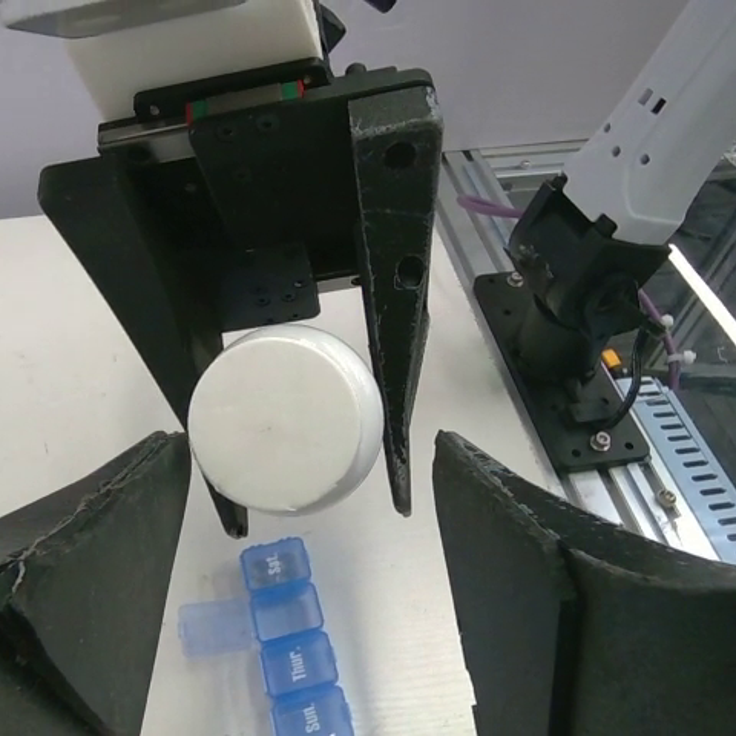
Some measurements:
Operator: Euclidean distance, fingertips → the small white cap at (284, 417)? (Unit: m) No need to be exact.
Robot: 0.02m
